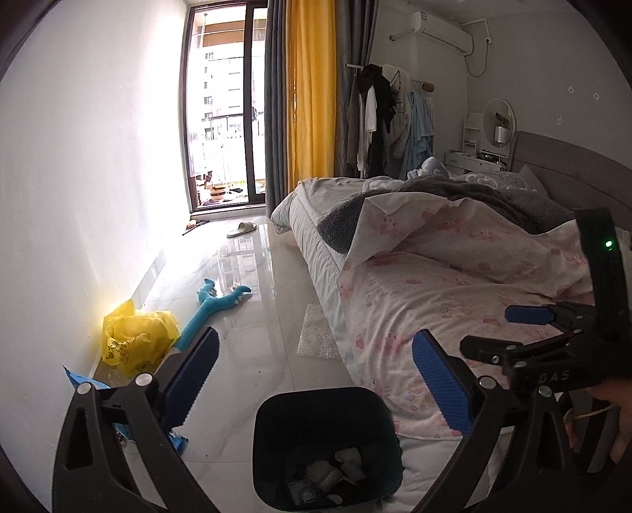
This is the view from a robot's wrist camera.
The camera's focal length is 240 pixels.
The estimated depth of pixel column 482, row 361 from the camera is 0.13 metres.
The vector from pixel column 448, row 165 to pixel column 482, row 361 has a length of 2.77 metres.
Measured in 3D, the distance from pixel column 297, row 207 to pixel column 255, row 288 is 0.44 metres.
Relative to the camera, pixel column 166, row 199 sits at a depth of 1.50 metres.
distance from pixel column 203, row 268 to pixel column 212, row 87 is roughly 1.78 metres
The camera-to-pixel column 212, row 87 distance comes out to 1.74 metres.
